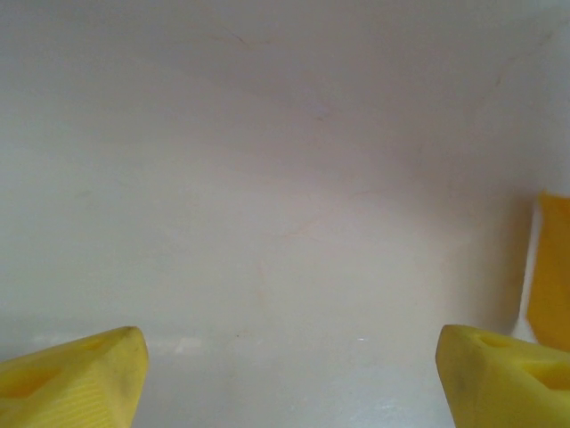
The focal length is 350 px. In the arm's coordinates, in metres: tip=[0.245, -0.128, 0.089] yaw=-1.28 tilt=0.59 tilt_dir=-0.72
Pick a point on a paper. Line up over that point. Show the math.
Paper: pixel (551, 267)
Going straight down, the gripper lands at: (208, 270)
Gap right in the image: about 0.248 m
Gap up in the image: about -0.032 m
Image right, in the arm's axes = (cos(yaw), sin(yaw)) = (cos(-1.28), sin(-1.28)) = (0.287, -0.958)
Image up, in the arm's axes = (-sin(yaw), cos(yaw)) = (0.958, 0.287)
Move = gap right * image right + gap up * image up = 0.248 * (0.287, -0.958) + (-0.032) * (0.958, 0.287) = (0.041, -0.247) m
Target = tip + move = (0.245, -0.128) + (0.041, -0.247) = (0.286, -0.375) m
Length of the move = sqrt(0.041^2 + (-0.247)^2) = 0.250 m
Lined up already (within 0.02 m)? 0.250 >= 0.02, so no
